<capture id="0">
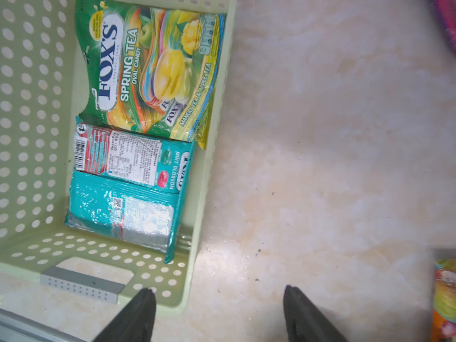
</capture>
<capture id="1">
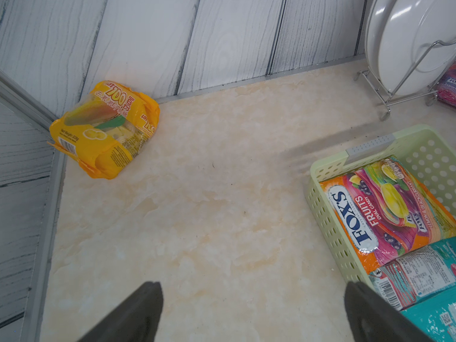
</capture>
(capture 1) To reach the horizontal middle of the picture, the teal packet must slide left.
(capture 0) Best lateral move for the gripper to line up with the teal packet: left.
